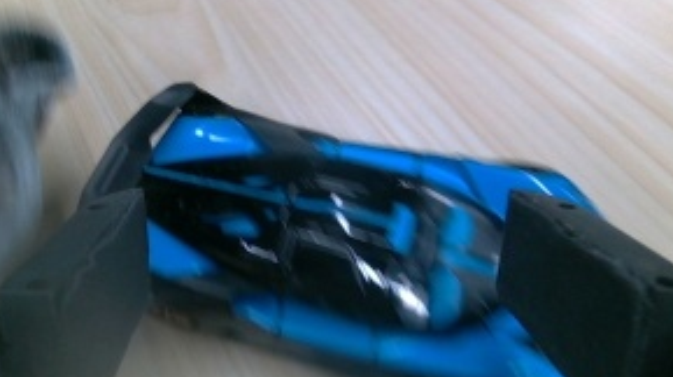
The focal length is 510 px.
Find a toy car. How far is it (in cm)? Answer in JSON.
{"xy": [324, 238], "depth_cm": 12.6}
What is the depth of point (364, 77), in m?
0.192
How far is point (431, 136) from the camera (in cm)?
17.5
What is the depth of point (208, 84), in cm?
20.1
